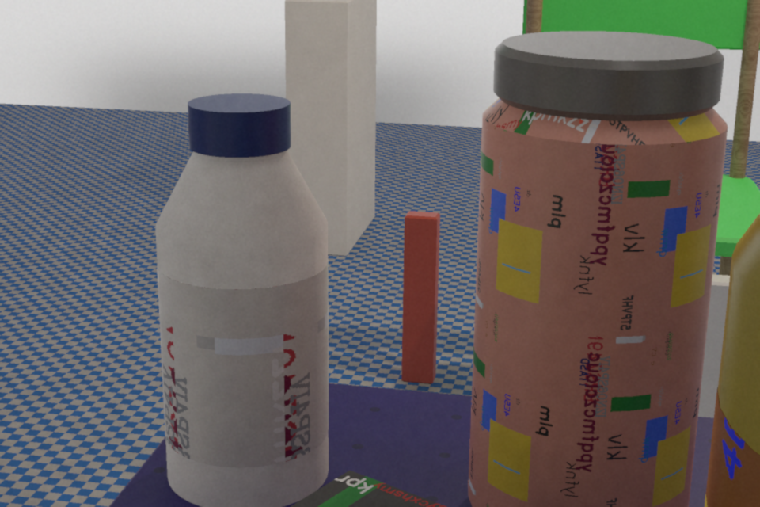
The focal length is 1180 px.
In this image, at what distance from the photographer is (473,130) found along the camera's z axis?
473.2cm

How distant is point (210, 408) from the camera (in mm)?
350

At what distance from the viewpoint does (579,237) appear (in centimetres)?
30.1

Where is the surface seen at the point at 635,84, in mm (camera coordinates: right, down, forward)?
(63, -41, 290)

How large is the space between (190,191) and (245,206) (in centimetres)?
1.8

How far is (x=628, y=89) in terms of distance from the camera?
29.1 centimetres

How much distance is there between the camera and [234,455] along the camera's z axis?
354 millimetres

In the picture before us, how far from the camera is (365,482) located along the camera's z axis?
0.30 meters

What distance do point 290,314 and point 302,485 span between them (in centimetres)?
5.7

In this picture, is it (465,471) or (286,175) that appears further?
(465,471)

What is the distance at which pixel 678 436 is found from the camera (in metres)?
0.33

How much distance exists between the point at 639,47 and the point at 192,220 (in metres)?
0.13

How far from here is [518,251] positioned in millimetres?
312

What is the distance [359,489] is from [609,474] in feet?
0.24

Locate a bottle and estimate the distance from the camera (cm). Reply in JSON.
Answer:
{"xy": [243, 312], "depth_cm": 34.0}

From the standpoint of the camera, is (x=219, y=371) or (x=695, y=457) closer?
(x=219, y=371)

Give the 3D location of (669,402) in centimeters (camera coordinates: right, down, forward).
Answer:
(7.8, 4.0, 31.9)

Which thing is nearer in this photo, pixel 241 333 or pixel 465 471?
pixel 241 333
